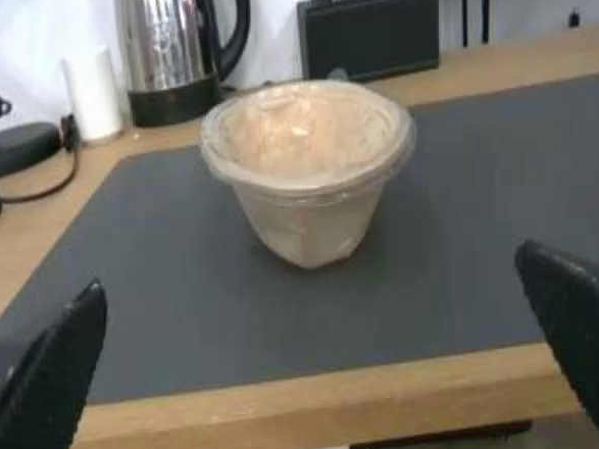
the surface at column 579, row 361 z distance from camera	10.4 cm
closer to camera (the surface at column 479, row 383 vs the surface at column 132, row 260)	The surface at column 479, row 383
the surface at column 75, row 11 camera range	82.5 cm
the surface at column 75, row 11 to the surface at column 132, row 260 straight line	59.0 cm
